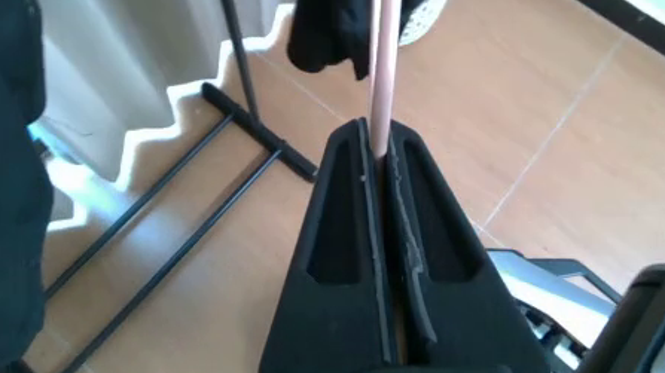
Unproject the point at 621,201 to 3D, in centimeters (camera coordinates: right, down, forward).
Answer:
(74.1, 3.7, 124.4)

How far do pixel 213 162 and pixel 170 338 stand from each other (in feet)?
1.387

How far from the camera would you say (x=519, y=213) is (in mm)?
1225

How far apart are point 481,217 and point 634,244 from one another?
1.265 ft

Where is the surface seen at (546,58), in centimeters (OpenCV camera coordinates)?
(61.9, -37.2, 138.2)

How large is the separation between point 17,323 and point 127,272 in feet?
2.355

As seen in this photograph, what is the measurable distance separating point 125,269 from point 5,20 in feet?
2.375

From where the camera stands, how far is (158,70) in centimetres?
115.5

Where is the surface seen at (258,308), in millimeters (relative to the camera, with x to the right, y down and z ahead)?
(-169, 275, 1133)

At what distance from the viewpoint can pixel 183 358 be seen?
42.94 inches

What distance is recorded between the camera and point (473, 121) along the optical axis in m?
1.306

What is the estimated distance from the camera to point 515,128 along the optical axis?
1.304 m

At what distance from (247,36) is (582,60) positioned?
0.961 m

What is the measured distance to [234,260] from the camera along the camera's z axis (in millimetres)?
1167

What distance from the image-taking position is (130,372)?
1076 millimetres

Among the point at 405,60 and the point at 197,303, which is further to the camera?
the point at 405,60

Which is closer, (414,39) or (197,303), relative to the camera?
(197,303)

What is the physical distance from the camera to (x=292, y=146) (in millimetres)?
1262

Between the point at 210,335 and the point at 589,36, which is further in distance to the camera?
the point at 589,36

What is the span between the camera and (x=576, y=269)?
96.8 cm

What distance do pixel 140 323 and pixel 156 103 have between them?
0.501 meters
